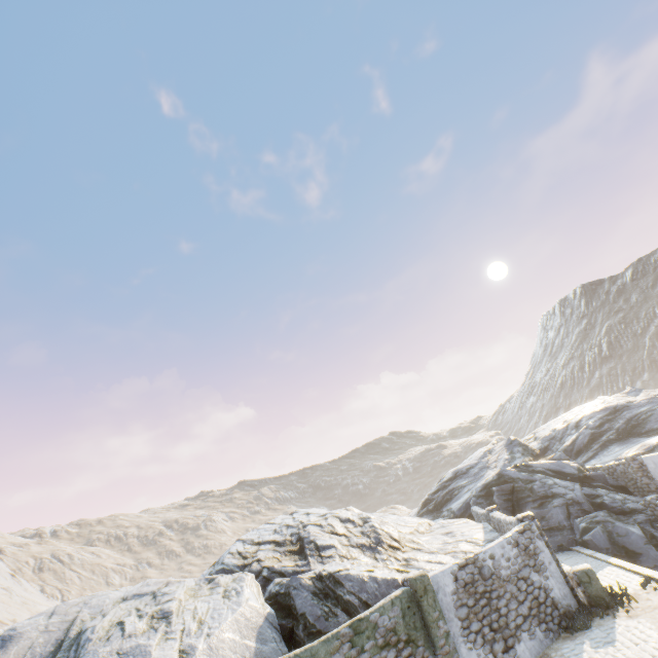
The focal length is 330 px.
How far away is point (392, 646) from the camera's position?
9.02m

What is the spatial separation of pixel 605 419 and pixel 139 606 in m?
35.3

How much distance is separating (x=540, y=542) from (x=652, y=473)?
11.3 m

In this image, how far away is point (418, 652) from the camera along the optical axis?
30.0 feet

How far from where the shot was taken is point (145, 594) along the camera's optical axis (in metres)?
12.6

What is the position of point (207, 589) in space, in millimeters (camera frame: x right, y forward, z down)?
(-4522, 12211, 9673)

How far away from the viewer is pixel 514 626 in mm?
10461

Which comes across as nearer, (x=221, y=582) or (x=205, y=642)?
(x=205, y=642)

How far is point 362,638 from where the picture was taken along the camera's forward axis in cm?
888

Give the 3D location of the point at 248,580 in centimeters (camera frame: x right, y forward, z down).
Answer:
(-311, 1268, 969)

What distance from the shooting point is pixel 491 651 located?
32.3ft

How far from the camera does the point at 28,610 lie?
105ft

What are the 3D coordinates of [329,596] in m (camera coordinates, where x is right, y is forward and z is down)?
(0.02, 11.77, 9.58)

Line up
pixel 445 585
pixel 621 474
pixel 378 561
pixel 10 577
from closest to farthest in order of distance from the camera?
pixel 445 585 < pixel 378 561 < pixel 621 474 < pixel 10 577

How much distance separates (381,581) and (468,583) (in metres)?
2.98

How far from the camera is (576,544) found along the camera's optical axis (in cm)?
1798

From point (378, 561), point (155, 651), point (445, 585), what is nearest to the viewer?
point (155, 651)

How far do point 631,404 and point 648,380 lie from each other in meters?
69.6

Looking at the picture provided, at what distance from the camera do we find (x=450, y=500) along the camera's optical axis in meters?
29.4

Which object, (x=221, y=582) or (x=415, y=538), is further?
(x=415, y=538)

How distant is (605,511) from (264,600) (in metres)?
18.8

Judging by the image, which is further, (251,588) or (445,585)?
(251,588)

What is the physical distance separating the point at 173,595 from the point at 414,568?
1027cm
